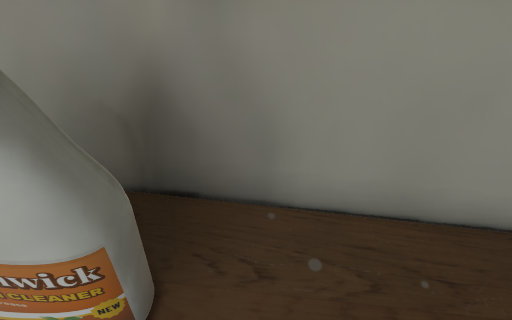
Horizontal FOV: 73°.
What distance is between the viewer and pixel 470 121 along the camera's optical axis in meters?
0.23

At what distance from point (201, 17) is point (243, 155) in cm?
10.9

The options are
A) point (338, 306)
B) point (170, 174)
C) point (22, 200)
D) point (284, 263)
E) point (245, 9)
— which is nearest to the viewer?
point (22, 200)

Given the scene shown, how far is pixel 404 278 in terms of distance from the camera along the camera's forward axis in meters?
0.27

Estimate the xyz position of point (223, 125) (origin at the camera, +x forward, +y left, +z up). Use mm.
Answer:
(255, 24, 25)

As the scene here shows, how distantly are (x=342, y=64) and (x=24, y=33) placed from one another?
20.0 centimetres

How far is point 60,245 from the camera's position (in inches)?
5.70

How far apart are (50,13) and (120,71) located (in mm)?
49

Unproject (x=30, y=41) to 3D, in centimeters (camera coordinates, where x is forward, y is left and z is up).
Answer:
(22.2, 14.4, 7.6)

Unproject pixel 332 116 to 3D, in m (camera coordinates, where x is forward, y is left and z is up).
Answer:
(0.241, -0.053, 0.030)

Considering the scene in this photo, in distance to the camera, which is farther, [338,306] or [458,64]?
[338,306]

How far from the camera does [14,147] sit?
125 millimetres

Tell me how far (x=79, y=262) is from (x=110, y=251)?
0.01 meters

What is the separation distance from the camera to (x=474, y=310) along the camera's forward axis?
250 mm

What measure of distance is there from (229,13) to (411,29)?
0.10 m

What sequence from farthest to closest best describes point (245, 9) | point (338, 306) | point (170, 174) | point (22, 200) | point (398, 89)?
point (170, 174)
point (338, 306)
point (398, 89)
point (245, 9)
point (22, 200)

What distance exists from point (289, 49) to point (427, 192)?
0.556 ft

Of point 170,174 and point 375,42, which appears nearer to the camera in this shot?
point 375,42

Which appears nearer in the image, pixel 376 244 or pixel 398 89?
pixel 398 89

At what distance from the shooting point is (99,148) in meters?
0.28

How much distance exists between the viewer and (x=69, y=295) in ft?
0.55

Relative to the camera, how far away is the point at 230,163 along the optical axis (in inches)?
11.06

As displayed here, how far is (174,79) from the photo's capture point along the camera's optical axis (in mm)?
232
